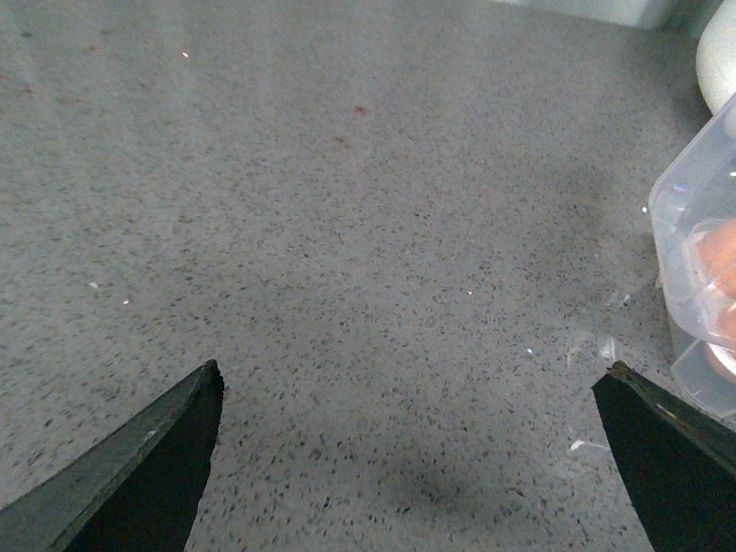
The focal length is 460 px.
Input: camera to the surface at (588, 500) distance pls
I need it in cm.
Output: 18cm from the camera.
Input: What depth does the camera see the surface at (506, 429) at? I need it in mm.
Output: About 202mm from the camera.
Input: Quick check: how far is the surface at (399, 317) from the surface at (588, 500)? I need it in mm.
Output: That's roughly 114mm.
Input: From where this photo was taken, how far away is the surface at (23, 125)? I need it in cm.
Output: 33cm, roughly.
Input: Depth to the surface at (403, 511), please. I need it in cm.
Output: Estimated at 18cm.
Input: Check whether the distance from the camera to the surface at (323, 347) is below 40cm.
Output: yes
